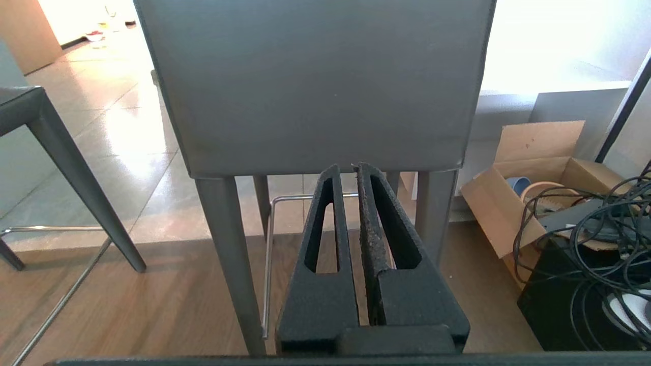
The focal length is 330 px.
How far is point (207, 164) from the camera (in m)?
0.423
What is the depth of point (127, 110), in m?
1.942
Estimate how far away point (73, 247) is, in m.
1.051
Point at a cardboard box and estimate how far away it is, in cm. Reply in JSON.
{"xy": [536, 144], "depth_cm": 95.7}
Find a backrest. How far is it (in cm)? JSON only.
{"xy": [311, 84], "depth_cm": 36.2}
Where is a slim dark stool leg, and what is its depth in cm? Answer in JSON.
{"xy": [48, 130], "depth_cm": 65.4}
